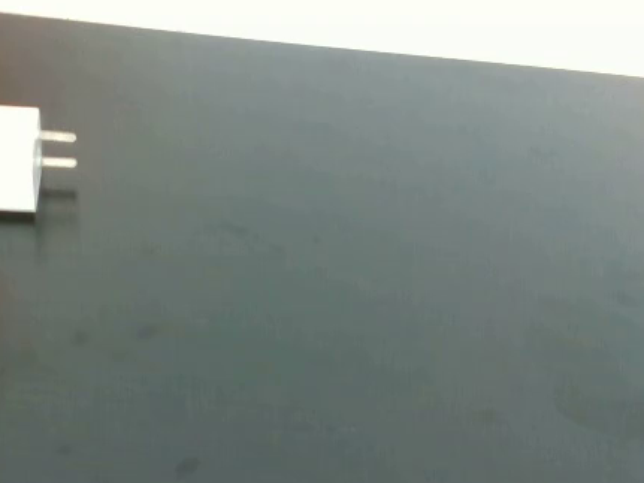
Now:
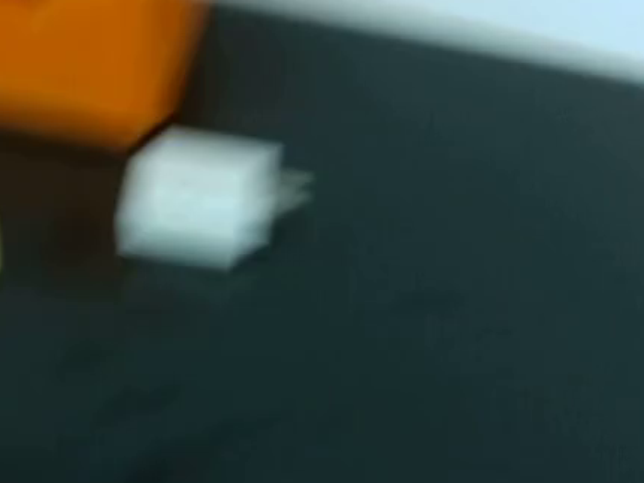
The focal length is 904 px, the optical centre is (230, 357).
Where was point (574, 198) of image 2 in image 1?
[322, 156]
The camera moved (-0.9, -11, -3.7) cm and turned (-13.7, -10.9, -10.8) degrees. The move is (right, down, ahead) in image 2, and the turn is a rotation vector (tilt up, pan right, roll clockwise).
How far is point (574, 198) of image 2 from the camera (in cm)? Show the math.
Same point in image 1: (322, 156)
Lens distortion: small
Without the rotation = (322, 156) rotated by (13.7, 10.9, 10.8) degrees = (582, -61)
Shift in y = -61 - 198 = -259 px
Pixels from centre = -61 - 357 = -418 px
Depth = (focal length * move down - pixels from centre * move ahead) / shift = (904 * (-11) - (-418) * (-3.7)) / (-259) = (-9944 - 1546.6) / (-259) = -11490.6 / (-259) = 44.4 cm
